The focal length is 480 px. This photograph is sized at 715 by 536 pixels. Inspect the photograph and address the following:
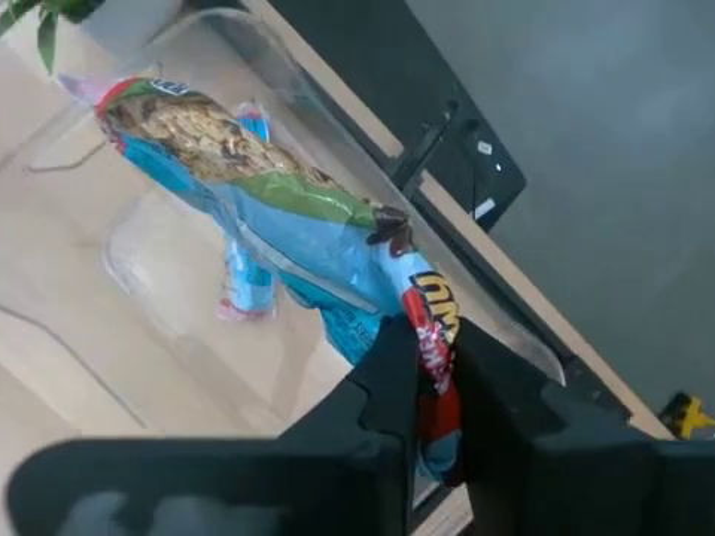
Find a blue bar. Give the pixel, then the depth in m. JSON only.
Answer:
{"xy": [249, 280], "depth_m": 0.290}

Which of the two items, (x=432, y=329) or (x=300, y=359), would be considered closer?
(x=432, y=329)

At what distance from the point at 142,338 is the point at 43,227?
9.2 cm

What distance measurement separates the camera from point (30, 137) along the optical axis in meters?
0.305

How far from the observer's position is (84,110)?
1.008 feet

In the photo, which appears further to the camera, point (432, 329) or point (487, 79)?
point (487, 79)

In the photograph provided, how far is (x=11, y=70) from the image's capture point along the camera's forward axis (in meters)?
0.303

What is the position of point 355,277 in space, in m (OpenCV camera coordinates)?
(0.000, 0.002, 0.104)

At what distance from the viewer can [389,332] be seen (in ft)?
0.309

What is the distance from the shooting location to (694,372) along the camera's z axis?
1245mm

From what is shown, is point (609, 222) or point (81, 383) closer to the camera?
point (81, 383)

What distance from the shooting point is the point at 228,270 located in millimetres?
304

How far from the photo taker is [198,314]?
31.6 cm

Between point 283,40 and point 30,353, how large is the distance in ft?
0.826

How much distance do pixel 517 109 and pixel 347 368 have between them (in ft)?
3.466

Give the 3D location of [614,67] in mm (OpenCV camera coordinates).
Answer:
(665, -518, 1207)

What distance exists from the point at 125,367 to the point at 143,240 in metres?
0.082

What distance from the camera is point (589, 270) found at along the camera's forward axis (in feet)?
3.970
